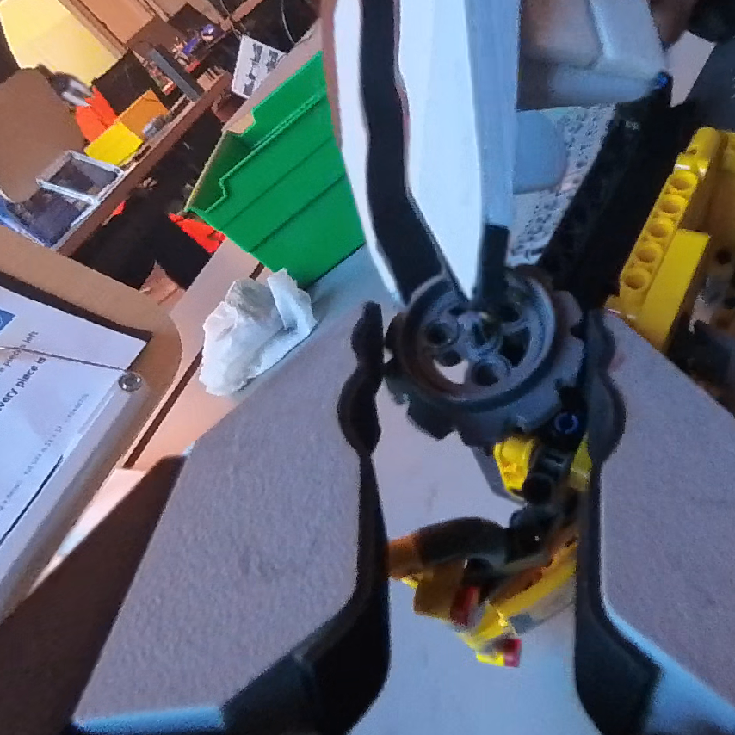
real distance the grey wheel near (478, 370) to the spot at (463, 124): 4 centimeters.
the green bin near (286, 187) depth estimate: 51 centimeters.
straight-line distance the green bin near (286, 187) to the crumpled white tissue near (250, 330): 11 centimeters.
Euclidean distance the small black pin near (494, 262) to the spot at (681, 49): 37 centimeters.
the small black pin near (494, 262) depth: 12 centimeters.
